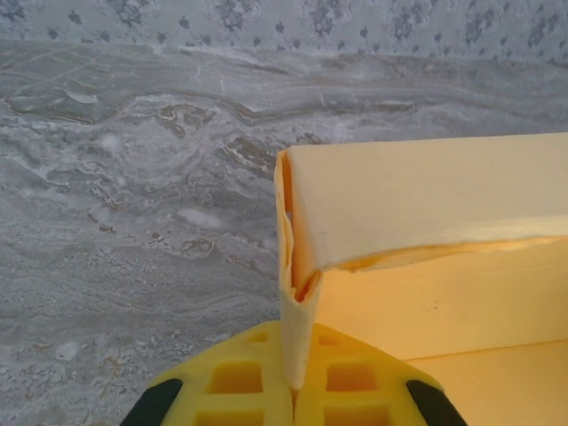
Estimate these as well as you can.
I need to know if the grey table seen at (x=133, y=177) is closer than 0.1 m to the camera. no
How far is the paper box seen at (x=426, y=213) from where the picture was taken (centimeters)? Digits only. 6.0
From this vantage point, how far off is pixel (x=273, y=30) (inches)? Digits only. 17.2
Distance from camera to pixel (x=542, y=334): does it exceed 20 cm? no
